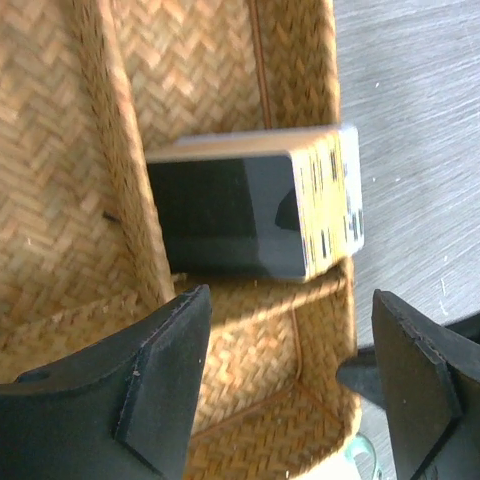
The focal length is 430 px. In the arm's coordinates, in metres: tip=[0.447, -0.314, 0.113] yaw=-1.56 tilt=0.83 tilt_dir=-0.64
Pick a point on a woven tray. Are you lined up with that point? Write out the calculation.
Woven tray: at (33, 89)
Spot straight below the gripper: (237, 266)
Error right in the picture ≈ -0.063 m
Error up in the picture ≈ 0.071 m
Picture right, in the arm's axes = (cos(yaw), sin(yaw)) = (cos(-1.56), sin(-1.56)) = (0.011, -1.000)
Picture up, in the arm's axes = (-sin(yaw), cos(yaw)) = (1.000, 0.011)
Move = error right × picture right + error up × picture up = -0.063 × (0.011, -1.000) + 0.071 × (1.000, 0.011) = (0.070, 0.064) m
New position = tip + move = (0.447, -0.314) + (0.070, 0.064) = (0.517, -0.250) m
Distance to move = √(0.070² + 0.064²) = 0.095 m
Lined up (within 0.02 m)? 0.095 ≥ 0.02, so no
